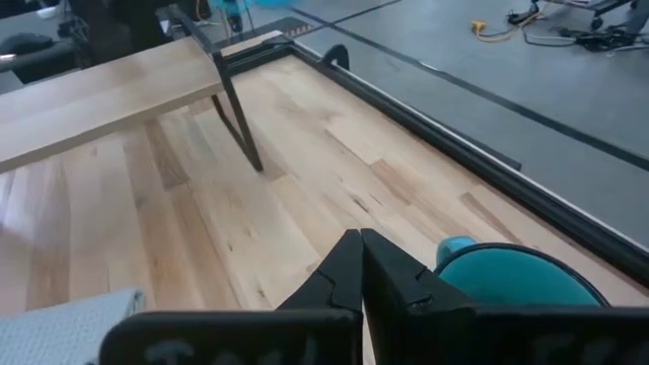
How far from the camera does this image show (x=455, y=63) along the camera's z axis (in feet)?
7.788

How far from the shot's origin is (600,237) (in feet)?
1.062

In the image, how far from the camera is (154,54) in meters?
0.473

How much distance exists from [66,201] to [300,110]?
0.395m

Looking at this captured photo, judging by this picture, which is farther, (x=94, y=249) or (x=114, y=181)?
(x=114, y=181)

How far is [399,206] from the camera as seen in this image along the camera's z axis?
40.3cm

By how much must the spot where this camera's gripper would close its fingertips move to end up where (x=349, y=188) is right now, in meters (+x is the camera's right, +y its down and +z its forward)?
(0.021, -0.013, 0.327)

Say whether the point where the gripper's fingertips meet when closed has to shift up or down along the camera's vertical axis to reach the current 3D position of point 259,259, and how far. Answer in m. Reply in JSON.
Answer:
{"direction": "down", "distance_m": 0.067}

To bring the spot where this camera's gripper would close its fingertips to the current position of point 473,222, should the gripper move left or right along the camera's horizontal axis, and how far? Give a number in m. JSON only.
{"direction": "right", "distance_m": 0.156}

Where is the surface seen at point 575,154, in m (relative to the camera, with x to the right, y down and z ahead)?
(1.213, -0.141, 1.580)

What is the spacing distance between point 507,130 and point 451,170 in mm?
1594

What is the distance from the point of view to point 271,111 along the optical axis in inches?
23.75

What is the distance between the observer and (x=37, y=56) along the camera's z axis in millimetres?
797

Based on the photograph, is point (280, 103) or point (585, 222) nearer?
point (585, 222)

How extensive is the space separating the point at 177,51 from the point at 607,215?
1.626m

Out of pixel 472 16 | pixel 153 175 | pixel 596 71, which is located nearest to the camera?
pixel 153 175

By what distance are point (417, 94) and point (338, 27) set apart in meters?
1.435

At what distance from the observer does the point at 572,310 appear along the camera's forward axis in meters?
0.036

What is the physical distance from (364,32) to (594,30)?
5.667 feet

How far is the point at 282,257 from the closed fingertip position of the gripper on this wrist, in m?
0.278

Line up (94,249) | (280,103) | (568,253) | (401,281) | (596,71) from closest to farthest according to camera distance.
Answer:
(401,281) → (568,253) → (94,249) → (280,103) → (596,71)

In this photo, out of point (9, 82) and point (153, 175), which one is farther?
point (9, 82)

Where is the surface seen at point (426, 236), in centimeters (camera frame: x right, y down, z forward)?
(11.2, 5.9, 36.6)

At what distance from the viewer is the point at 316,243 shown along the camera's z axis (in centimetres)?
37.9

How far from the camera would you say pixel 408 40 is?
2.754 meters

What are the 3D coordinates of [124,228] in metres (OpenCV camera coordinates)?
(-0.270, 0.060, 0.437)

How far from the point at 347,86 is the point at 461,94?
1.721 metres
